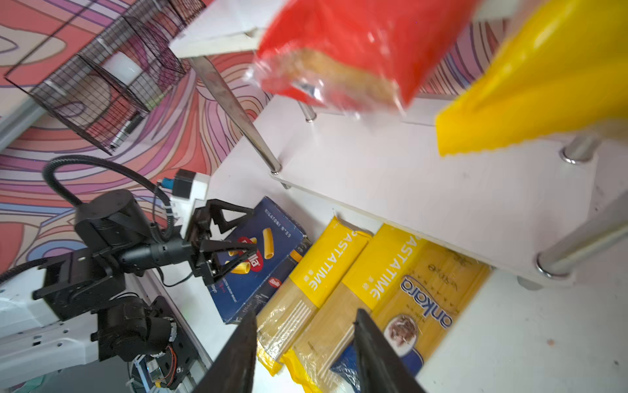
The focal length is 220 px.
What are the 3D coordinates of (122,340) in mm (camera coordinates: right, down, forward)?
(-304, 231, 375)

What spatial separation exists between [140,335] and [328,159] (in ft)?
1.551

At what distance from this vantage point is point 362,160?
0.435 metres

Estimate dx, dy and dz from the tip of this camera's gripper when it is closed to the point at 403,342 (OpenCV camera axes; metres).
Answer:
(0.142, 0.139, 0.209)

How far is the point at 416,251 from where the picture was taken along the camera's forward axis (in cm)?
35.7

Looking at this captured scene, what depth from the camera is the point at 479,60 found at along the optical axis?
45.2 centimetres

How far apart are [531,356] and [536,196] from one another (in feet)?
0.618

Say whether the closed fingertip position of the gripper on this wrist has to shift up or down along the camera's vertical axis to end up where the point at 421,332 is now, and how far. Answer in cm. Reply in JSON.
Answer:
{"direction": "down", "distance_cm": 12.7}

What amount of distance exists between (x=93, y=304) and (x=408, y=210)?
1.606 ft

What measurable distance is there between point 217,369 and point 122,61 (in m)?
0.582

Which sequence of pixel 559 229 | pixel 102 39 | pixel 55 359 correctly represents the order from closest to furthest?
pixel 559 229, pixel 55 359, pixel 102 39

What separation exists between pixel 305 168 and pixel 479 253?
32.4 centimetres

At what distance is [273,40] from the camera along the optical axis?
0.095 m

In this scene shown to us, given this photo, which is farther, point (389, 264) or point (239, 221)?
point (239, 221)

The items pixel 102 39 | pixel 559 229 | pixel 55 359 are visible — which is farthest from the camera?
pixel 102 39

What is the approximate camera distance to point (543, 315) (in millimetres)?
284

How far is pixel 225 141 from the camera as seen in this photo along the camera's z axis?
79.4cm

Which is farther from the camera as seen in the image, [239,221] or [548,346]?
[239,221]

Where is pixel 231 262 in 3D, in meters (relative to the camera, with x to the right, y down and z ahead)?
(-0.109, 0.098, 0.345)

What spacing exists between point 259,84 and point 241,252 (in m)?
0.318

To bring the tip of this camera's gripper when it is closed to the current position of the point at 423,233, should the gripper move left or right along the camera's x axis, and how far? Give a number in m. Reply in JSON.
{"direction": "right", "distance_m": 0.183}

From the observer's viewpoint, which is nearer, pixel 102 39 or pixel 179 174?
pixel 179 174

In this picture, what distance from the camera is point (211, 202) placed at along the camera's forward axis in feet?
1.329

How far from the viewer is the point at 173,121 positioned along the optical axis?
2.158 ft

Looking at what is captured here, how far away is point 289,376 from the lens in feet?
1.181

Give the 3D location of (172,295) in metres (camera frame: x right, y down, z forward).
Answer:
(-0.316, 0.231, 0.544)

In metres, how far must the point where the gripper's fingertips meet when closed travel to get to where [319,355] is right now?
0.297
